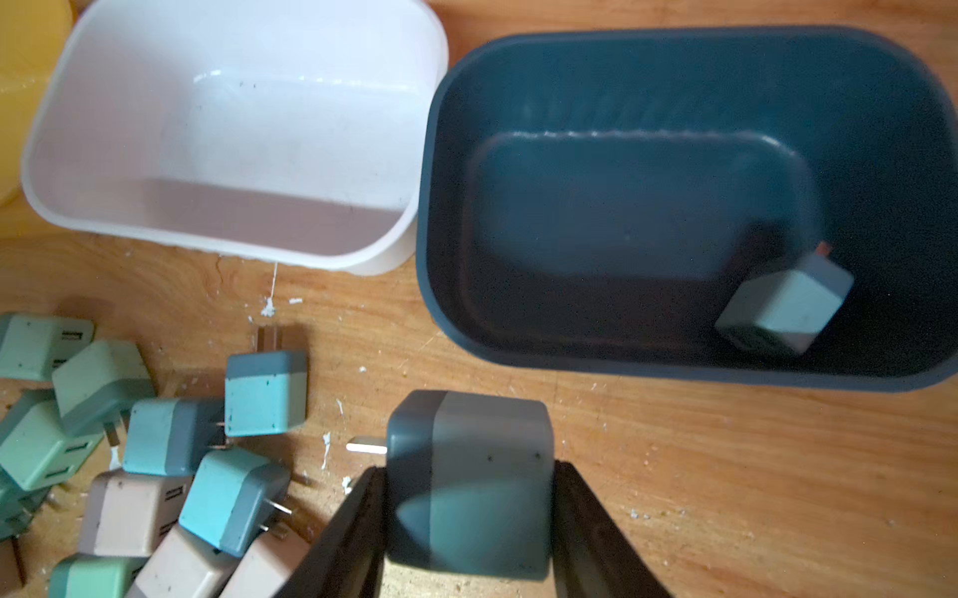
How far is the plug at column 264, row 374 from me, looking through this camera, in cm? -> Depth: 20.2 centimetres.
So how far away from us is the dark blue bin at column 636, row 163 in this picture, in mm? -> That's 228 millimetres.
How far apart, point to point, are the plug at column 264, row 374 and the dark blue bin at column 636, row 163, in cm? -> The distance is about 27.1 centimetres.
